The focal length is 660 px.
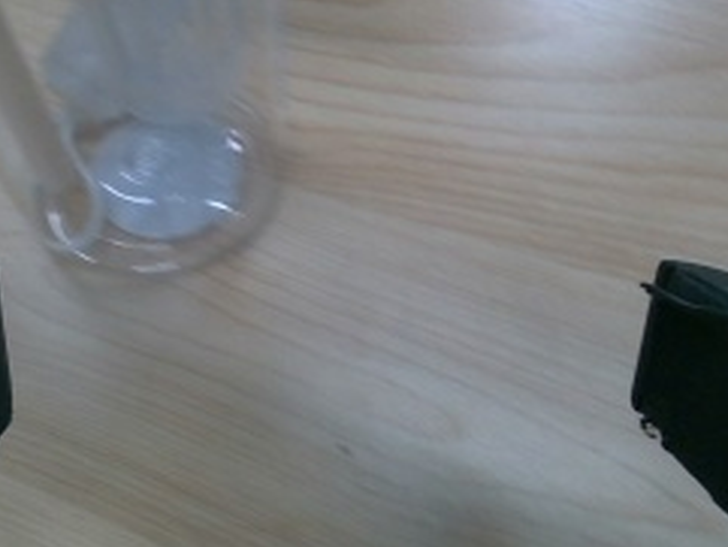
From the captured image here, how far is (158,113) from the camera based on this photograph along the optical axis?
17.6 cm

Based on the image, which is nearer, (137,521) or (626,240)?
(137,521)

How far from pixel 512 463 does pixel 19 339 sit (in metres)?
0.116

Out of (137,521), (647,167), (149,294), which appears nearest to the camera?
(137,521)

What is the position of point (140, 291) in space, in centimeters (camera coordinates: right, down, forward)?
(-5.6, 0.5, 15.8)

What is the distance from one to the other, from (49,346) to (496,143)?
0.421 feet

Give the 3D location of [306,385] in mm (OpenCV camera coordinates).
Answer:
(-13, 25, 150)

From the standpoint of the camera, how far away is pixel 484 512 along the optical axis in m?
0.140

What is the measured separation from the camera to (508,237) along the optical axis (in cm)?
17.2

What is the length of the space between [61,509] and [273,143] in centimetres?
10.6

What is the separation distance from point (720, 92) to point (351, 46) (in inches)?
4.12

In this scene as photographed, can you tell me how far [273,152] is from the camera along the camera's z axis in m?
0.179

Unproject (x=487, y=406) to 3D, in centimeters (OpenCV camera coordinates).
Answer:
(2.6, 2.9, 15.1)

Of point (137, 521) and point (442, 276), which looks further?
point (442, 276)

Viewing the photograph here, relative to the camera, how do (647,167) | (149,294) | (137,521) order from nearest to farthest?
(137,521) → (149,294) → (647,167)

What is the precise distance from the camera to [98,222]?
16.4 cm

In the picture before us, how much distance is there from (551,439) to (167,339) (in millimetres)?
88

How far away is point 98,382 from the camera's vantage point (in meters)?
0.146

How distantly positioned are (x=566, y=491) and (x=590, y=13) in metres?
0.145

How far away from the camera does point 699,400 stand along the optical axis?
8.4 centimetres

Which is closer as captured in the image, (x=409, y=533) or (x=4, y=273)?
(x=409, y=533)

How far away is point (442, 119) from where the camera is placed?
189 millimetres

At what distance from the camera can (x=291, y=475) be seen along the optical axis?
140 millimetres
